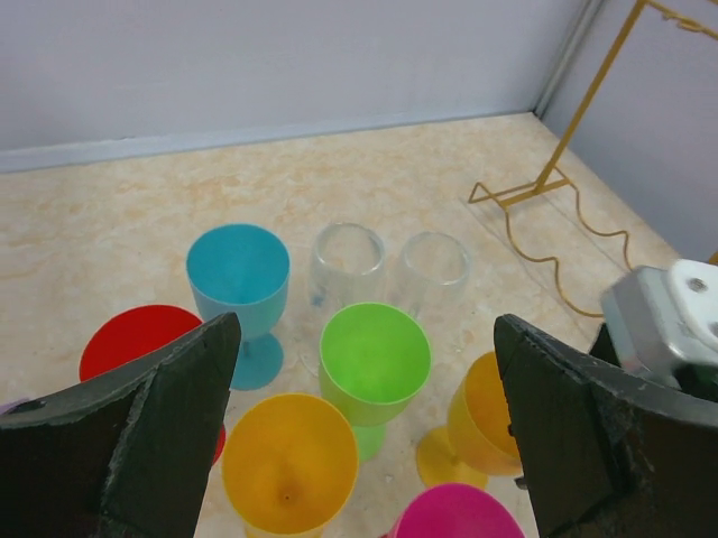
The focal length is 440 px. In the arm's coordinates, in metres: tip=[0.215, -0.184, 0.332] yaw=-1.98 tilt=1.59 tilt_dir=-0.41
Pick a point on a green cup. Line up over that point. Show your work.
Green cup: at (375, 352)
Spot straight below the gripper: (317, 499)
Gap right in the picture ≈ 0.039 m
Gap up in the picture ≈ 0.115 m
Picture right, in the arm's axes = (cos(yaw), sin(yaw)) = (cos(-1.98), sin(-1.98)) = (-0.398, -0.917)
Picture up, in the arm's axes = (-sin(yaw), cos(yaw)) = (0.917, -0.398)
Move = gap right × picture right + gap up × picture up = 0.039 × (-0.398, -0.917) + 0.115 × (0.917, -0.398) = (0.090, -0.082) m
New position = tip + move = (0.215, -0.184) + (0.090, -0.082) = (0.305, -0.266) m
Distance to move = √(0.090² + (-0.082)²) = 0.122 m
Lined up before the move (within 0.02 m)? 0.122 ≥ 0.02, so no
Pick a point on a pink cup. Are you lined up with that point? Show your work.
Pink cup: at (450, 510)
Spot straight below the gripper: (317, 499)
Gap right in the picture ≈ 0.085 m
Gap up in the picture ≈ -0.013 m
Picture right, in the arm's axes = (cos(yaw), sin(yaw)) = (cos(-1.98), sin(-1.98)) = (-0.398, -0.917)
Picture up, in the arm's axes = (-sin(yaw), cos(yaw)) = (0.917, -0.398)
Move = gap right × picture right + gap up × picture up = 0.085 × (-0.398, -0.917) + (-0.013) × (0.917, -0.398) = (-0.046, -0.073) m
New position = tip + move = (0.215, -0.184) + (-0.046, -0.073) = (0.169, -0.257) m
Distance to move = √((-0.046)² + (-0.073)²) = 0.086 m
Lined up (within 0.02 m)? 0.086 ≥ 0.02, so no
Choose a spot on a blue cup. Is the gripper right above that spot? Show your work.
Blue cup: at (238, 262)
Spot straight below the gripper: (317, 499)
Gap right in the picture ≈ -0.090 m
Gap up in the picture ≈ 0.184 m
Picture right, in the arm's axes = (cos(yaw), sin(yaw)) = (cos(-1.98), sin(-1.98)) = (-0.398, -0.917)
Picture up, in the arm's axes = (-sin(yaw), cos(yaw)) = (0.917, -0.398)
Move = gap right × picture right + gap up × picture up = -0.090 × (-0.398, -0.917) + 0.184 × (0.917, -0.398) = (0.205, 0.009) m
New position = tip + move = (0.215, -0.184) + (0.205, 0.009) = (0.420, -0.175) m
Distance to move = √(0.205² + 0.009²) = 0.205 m
Lined up (within 0.02 m)? 0.205 ≥ 0.02, so no
